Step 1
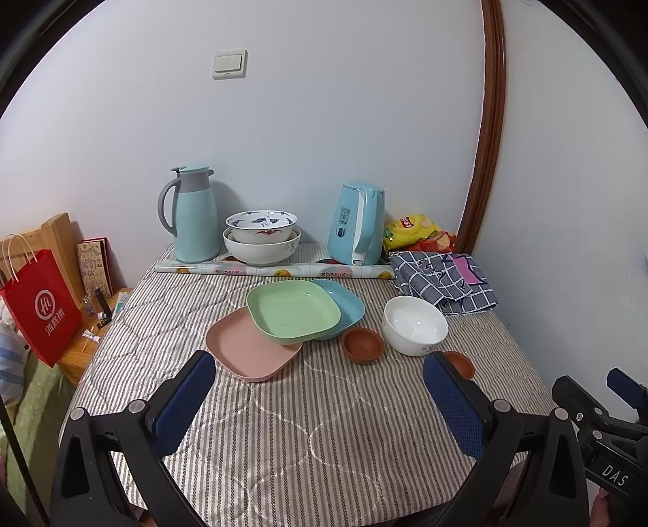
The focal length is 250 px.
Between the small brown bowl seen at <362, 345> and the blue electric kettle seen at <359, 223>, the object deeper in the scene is the blue electric kettle.
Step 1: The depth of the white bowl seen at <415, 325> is 446 mm.
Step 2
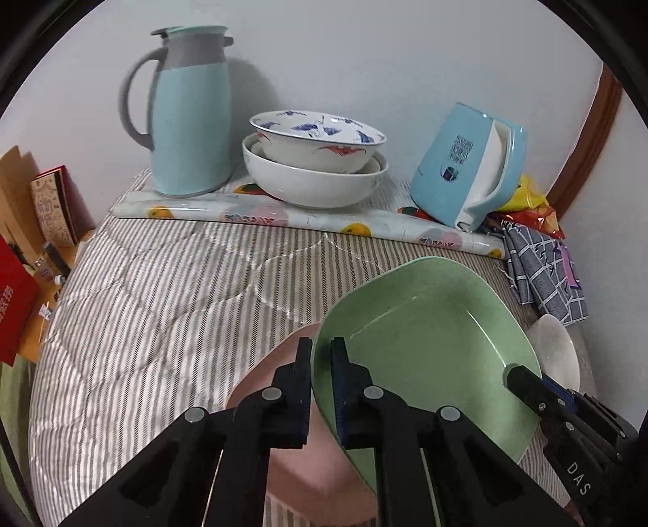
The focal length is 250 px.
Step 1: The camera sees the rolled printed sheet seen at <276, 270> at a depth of 563 mm.
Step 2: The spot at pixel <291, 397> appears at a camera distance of 81 mm.
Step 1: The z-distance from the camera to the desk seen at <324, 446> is 268 mm.
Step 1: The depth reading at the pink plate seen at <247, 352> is 381 mm.
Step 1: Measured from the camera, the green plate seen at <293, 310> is 430 mm away.
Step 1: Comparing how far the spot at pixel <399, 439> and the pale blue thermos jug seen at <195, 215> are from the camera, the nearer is the spot at pixel <399, 439>.
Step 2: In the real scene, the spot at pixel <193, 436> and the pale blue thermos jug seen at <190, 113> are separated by 315 mm, point to point.
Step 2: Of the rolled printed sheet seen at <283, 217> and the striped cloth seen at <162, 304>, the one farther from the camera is the rolled printed sheet.
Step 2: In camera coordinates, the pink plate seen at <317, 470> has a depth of 148 mm.
